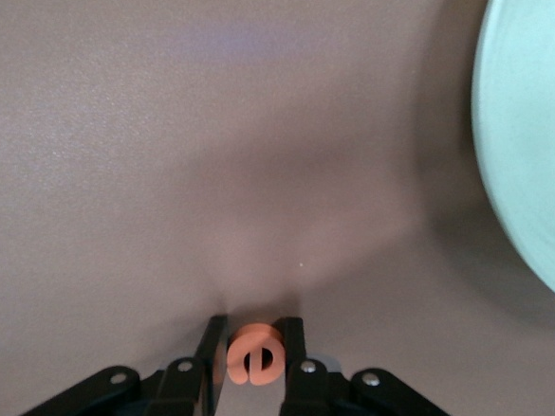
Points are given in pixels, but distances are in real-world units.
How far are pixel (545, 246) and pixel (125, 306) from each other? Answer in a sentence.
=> The vector from pixel (545, 246) to pixel (125, 306) has a length of 17.4 cm.
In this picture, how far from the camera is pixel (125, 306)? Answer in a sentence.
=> Pixel (125, 306) has a depth from the camera of 15.3 cm.
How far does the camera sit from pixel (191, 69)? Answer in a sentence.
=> The estimated depth of pixel (191, 69) from the camera is 13.8 cm.
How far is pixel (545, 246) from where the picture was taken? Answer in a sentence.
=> From the viewpoint of this photo, pixel (545, 246) is 14.5 cm away.
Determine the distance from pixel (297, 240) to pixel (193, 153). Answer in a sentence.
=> Between pixel (297, 240) and pixel (193, 153), the distance is 5.4 cm.
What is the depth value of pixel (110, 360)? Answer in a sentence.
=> Measured from the camera, pixel (110, 360) is 15.8 cm away.
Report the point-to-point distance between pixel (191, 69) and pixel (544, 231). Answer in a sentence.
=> The vector from pixel (191, 69) to pixel (544, 231) has a length of 15.4 cm.
